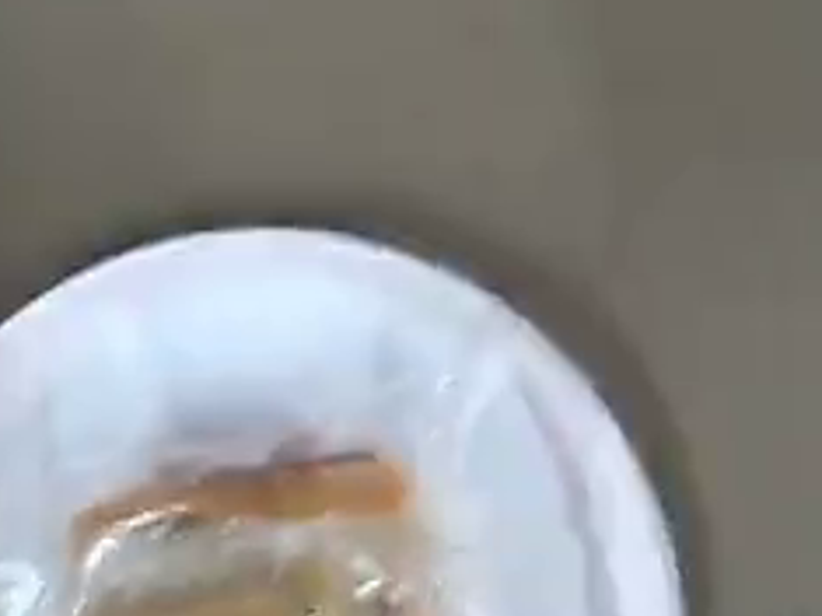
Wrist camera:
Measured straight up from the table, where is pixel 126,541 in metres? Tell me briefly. It's 0.015 meters up.
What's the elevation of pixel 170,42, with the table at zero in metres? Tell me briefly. It's 0.000 meters up.
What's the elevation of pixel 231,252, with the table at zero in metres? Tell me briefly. It's 0.015 meters up.
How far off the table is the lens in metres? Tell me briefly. The camera is at 0.329 meters.
